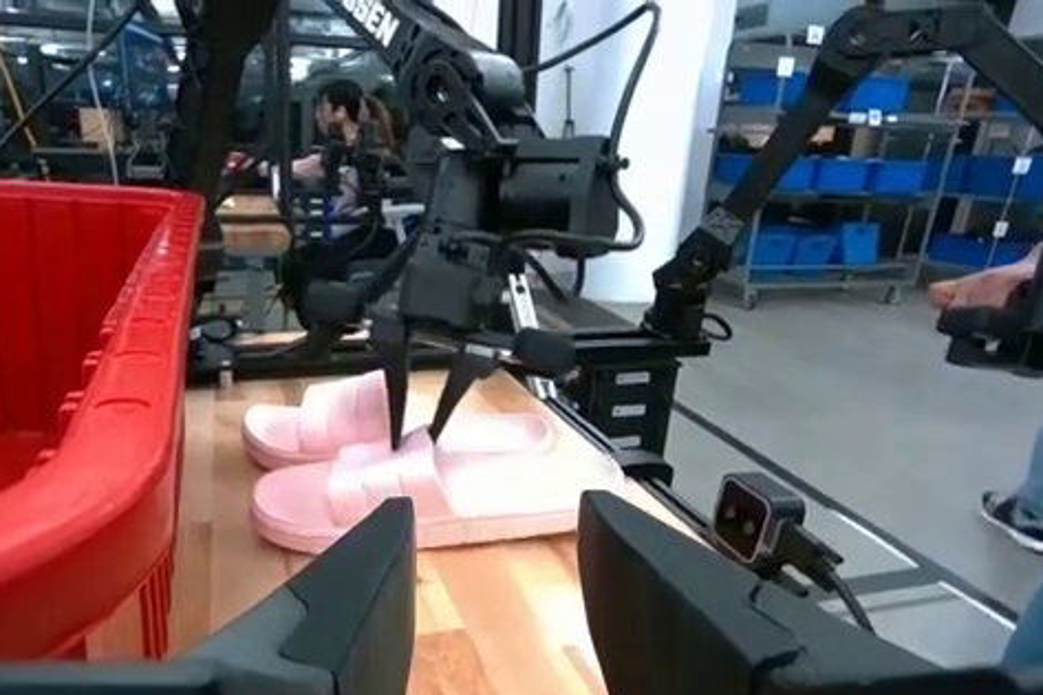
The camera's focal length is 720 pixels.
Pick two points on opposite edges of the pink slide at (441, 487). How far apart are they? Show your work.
Real size ≈ 28.4 cm
Endpoints: (253, 495), (617, 480)
Size in pixels = √((617 - 253)² + (495 - 480)²) = 364 px
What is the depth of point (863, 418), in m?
3.484
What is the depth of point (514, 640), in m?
0.394
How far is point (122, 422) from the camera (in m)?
0.129
